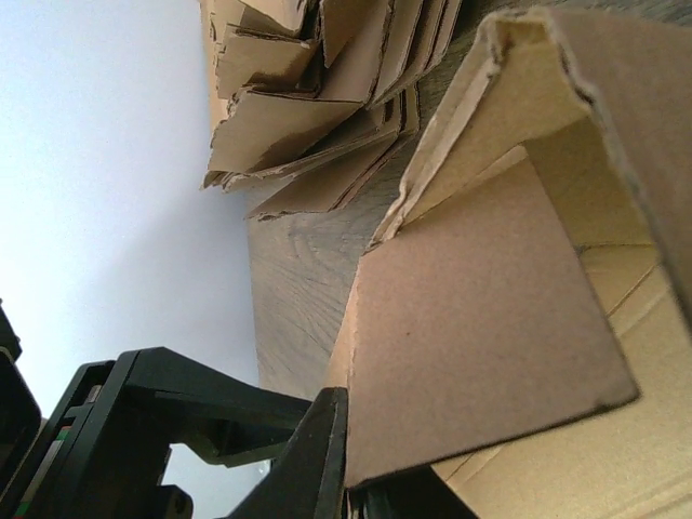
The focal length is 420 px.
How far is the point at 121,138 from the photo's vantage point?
1.973 feet

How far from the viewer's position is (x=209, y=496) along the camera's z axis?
0.72m

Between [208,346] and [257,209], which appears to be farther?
[208,346]

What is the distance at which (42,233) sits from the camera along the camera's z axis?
57.3cm

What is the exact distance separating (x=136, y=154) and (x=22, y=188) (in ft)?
0.49

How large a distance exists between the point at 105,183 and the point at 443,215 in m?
0.63

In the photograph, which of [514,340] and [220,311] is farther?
[220,311]

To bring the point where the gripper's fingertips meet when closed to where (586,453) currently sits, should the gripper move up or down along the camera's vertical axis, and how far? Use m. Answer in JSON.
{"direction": "down", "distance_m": 0.042}

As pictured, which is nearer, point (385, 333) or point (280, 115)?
point (385, 333)

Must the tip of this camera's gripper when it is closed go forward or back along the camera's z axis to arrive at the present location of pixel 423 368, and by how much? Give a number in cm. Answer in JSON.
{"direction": "back", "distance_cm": 2.0}

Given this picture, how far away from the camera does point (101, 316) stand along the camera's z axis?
617mm

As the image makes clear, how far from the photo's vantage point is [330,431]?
0.235 feet

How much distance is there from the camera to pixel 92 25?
22.42 inches

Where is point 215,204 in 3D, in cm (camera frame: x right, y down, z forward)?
(-20.3, -8.7, 66.8)

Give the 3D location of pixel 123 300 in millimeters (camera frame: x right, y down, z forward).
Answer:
(-329, 61, 627)

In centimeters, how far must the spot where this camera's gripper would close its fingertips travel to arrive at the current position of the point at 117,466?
10.1

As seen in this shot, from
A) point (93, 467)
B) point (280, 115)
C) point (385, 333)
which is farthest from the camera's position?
point (280, 115)

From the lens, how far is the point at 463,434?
0.198 ft

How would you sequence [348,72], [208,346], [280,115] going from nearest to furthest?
[280,115], [348,72], [208,346]

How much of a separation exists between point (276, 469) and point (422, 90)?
202 millimetres

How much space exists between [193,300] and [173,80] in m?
0.34

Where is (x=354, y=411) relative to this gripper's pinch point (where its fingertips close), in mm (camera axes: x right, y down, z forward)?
(0, -6, -17)

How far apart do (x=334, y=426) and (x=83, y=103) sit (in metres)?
0.66

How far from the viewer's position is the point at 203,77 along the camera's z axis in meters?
0.64

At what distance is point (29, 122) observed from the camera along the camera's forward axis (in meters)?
0.55

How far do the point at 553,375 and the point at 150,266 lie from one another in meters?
0.67

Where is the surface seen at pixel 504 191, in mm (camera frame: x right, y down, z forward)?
(34, -14, 89)
